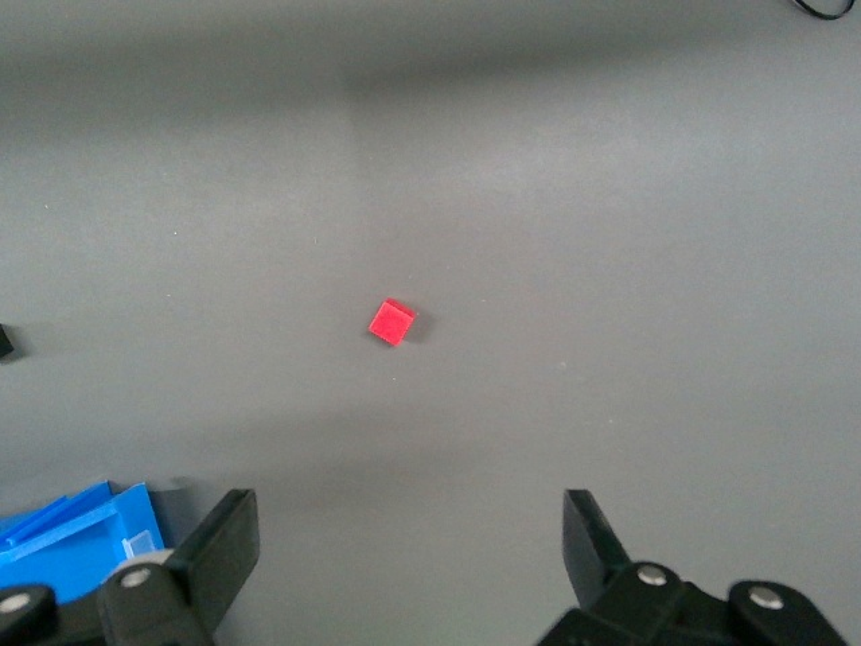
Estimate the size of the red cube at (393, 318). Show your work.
Actual span ~ 4.3 cm
Opposite edges: (382, 339), (402, 304)
Apparent span = sqrt((402 - 382)**2 + (339 - 304)**2) = 40 px
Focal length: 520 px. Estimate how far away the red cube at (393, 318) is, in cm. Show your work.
Distance from the camera = focal length * actual span / apparent span = 520 * 4.3 / 40 = 55.9 cm
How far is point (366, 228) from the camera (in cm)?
56.9
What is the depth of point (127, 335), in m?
0.594
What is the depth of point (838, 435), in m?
0.585
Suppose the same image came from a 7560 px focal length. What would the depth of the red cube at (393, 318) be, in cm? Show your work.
Distance from the camera = focal length * actual span / apparent span = 7560 * 4.3 / 40 = 812.7 cm
